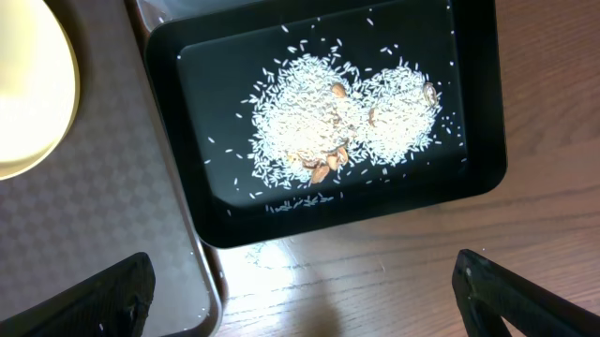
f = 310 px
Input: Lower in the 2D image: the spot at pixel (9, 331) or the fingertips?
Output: The spot at pixel (9, 331).
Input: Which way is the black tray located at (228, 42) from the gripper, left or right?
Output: Left.
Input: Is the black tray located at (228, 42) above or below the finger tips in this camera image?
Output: Above.
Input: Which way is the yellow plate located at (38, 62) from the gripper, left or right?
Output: Left.
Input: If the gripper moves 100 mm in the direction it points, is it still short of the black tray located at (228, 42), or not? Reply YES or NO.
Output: YES.
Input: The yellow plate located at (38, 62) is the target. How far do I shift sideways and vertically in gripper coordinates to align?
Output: Left 22.4 cm; up 4.5 cm.
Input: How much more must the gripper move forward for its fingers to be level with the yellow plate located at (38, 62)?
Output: About 20.1 cm.
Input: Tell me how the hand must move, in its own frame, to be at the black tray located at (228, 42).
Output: Left 6.2 cm; up 6.0 cm; forward 21.5 cm.
